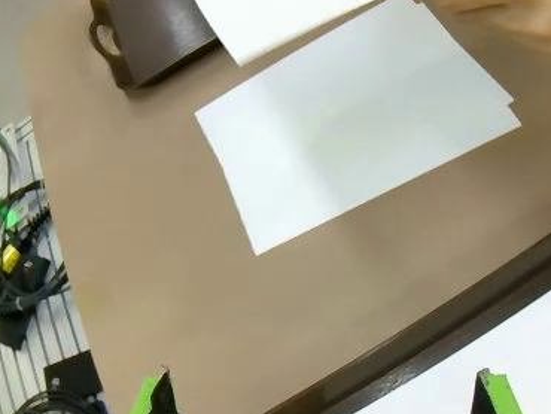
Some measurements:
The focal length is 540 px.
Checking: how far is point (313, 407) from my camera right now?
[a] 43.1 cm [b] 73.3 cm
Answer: a
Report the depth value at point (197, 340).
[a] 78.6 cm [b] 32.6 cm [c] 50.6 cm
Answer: c
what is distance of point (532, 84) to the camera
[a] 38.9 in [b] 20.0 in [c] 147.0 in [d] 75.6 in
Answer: b
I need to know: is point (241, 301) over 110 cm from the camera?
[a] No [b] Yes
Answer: a
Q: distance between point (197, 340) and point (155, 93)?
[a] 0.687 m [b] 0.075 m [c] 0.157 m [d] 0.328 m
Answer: d
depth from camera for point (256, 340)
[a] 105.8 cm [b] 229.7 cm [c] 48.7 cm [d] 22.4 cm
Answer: c
